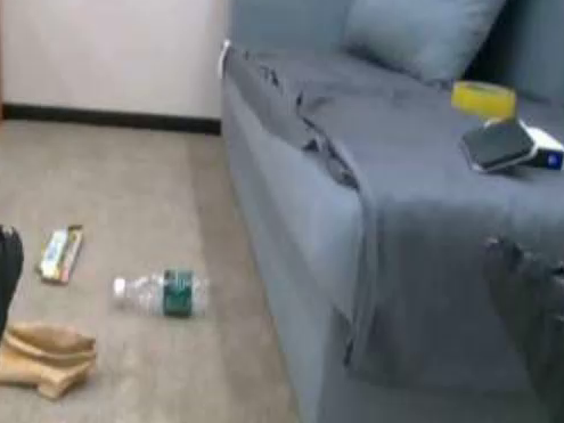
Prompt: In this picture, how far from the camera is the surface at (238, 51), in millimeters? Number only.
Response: 1519

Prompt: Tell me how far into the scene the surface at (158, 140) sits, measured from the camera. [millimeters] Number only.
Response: 1977

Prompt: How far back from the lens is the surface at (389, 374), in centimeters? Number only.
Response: 68.1

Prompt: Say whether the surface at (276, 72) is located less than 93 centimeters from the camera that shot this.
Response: No.

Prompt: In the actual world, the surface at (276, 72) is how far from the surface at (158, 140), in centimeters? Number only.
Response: 86.9

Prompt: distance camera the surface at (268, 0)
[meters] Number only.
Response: 1.911

